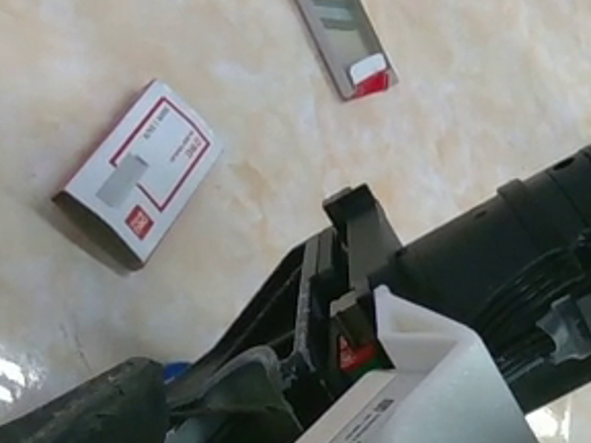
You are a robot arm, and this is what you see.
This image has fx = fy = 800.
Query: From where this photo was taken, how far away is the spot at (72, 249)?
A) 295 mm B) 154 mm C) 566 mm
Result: A
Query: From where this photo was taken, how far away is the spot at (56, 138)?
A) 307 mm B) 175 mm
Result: A
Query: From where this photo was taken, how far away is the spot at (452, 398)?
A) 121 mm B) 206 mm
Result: A
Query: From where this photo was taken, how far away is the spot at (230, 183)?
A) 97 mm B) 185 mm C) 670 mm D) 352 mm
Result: D
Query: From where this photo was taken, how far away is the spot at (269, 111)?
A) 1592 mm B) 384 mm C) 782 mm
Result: B
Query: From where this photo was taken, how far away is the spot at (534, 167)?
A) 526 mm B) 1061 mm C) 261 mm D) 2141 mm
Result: A
